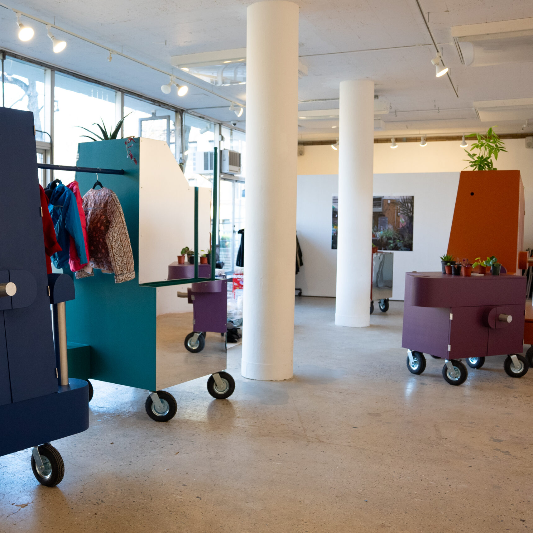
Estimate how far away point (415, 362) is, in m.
6.085
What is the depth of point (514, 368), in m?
5.983
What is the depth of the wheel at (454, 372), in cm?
561.2
